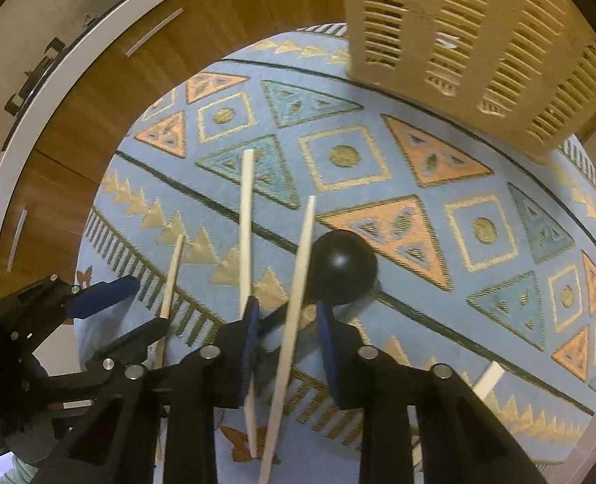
* **the point at (x=358, y=288) camera distance:** 0.127 metres
* **the point at (x=183, y=274) observed depth:** 0.156 metres
* **nearest to cam (the point at (x=171, y=333)|the black ladle):** the black ladle
